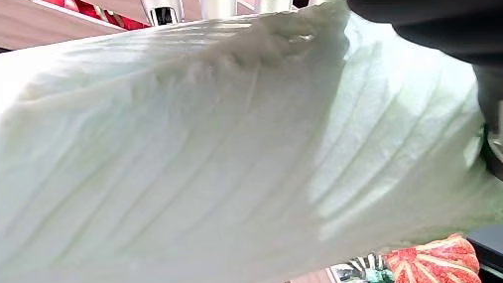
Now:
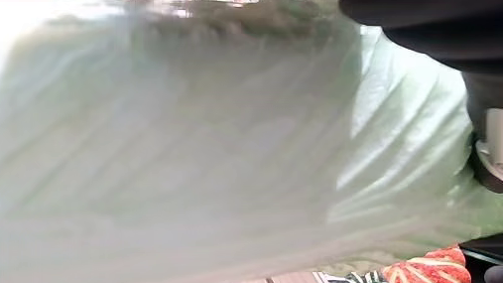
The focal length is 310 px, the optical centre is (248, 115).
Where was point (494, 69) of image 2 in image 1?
on the gripper
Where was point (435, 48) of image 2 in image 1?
on the gripper
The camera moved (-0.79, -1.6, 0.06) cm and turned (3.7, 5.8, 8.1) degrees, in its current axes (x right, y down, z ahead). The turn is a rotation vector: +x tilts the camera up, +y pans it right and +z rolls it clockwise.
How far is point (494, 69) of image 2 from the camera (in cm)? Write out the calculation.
In image 1: it moves with the camera, so can't triangulate
Depth by eye ≈ 6.8 cm
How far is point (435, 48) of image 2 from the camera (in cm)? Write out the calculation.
In image 1: it moves with the camera, so can't triangulate
Depth by eye ≈ 6.9 cm
